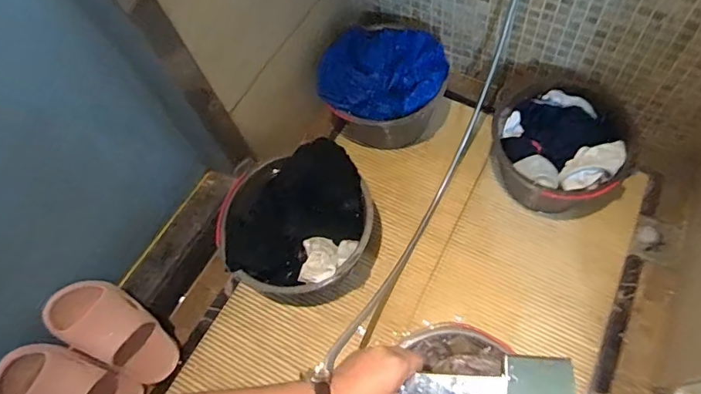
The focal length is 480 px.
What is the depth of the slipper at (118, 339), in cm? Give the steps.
Edge pixels: (51, 295), (179, 360)
Actual size parallel to the image plane ≈ 24.6 cm
Size in pixels = sqrt((179 - 51)^2 + (360 - 295)^2) = 144 px
Distance from the camera = focal length * actual size / size in pixels = 480 * 24.6 / 144 = 82.0 cm
